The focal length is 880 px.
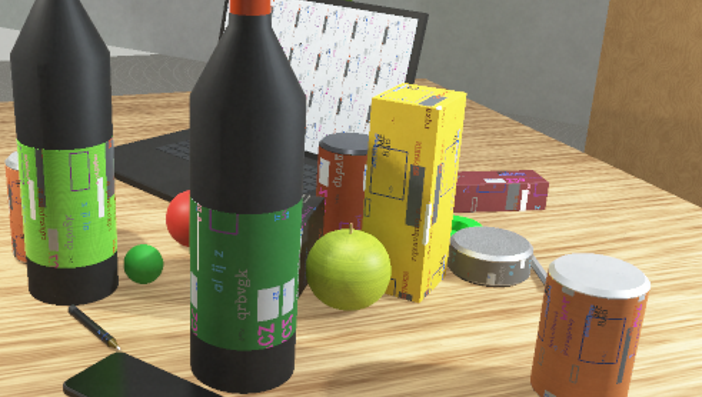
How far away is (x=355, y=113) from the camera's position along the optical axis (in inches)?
46.25

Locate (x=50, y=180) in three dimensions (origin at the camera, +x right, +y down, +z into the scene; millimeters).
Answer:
(-268, -16, 759)

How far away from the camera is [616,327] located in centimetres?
67.3

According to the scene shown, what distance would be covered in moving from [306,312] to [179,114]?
2.304 ft

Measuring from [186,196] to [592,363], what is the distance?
1.476 ft

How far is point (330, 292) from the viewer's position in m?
0.80

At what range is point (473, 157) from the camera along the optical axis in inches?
51.59

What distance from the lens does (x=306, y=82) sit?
48.19 inches

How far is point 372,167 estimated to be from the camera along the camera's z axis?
840mm

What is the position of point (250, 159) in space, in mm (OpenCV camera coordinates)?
(-72, -28, 623)

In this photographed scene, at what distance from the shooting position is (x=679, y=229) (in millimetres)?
1093

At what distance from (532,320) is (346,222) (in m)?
0.23

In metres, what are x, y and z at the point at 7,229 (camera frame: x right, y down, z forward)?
(-0.389, 0.035, 0.960)

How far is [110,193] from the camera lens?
80.2 cm

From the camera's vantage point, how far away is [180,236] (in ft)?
3.02
